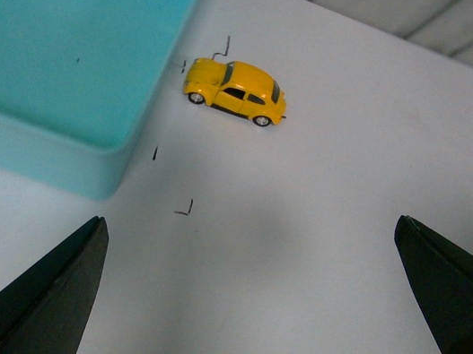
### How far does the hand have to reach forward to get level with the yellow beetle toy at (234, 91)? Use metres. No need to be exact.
0.24 m

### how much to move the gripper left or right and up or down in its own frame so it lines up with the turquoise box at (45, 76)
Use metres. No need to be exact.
left by 0.16 m, down by 0.04 m

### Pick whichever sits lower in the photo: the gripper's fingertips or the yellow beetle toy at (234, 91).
the gripper's fingertips

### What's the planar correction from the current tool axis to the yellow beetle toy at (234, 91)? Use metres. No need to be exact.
right by 0.01 m, down by 0.06 m

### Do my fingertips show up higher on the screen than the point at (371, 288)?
yes

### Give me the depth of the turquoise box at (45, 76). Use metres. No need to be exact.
0.32 m

